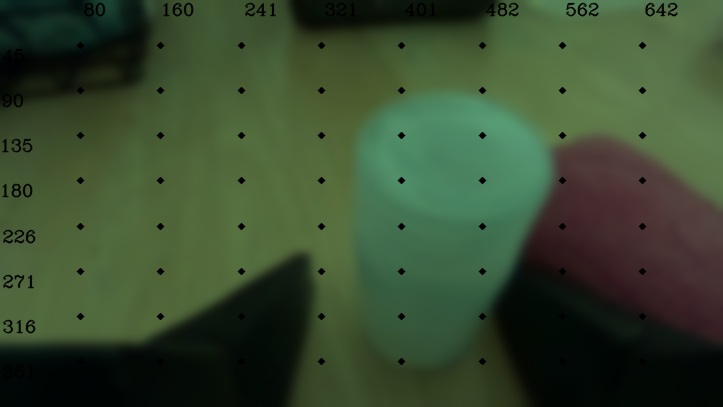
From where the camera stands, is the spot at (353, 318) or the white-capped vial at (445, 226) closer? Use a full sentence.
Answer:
Between the white-capped vial at (445, 226) and the spot at (353, 318), the nearer to the camera turns out to be the white-capped vial at (445, 226).
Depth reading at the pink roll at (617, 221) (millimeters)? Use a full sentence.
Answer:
In this image, the depth of the pink roll at (617, 221) is roughly 81 mm.
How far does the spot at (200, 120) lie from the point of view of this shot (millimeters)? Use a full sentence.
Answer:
In this image, the depth of the spot at (200, 120) is roughly 152 mm.
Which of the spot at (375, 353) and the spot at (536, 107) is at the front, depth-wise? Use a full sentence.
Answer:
Measured from the camera, the closer of the spot at (375, 353) and the spot at (536, 107) is the spot at (375, 353).
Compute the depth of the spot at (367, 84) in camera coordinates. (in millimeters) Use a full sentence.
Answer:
The image puts the spot at (367, 84) at a depth of 175 mm.
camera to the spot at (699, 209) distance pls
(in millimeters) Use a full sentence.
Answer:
Looking through the camera, the spot at (699, 209) is about 83 mm away.
